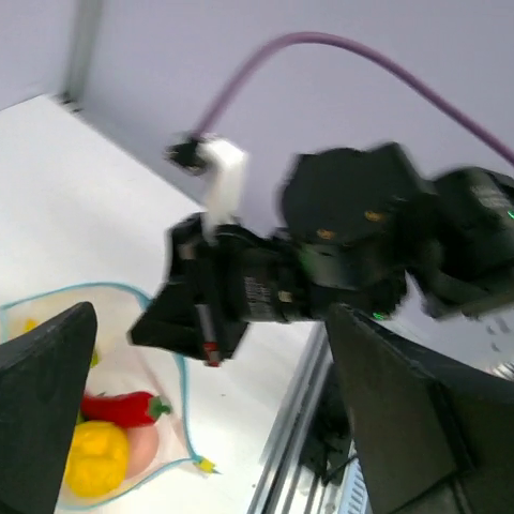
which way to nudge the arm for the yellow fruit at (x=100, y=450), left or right Left
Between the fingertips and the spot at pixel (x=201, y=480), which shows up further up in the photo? The fingertips
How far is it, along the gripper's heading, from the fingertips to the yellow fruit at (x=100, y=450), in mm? 24 millimeters
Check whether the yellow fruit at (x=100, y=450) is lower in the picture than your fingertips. Yes
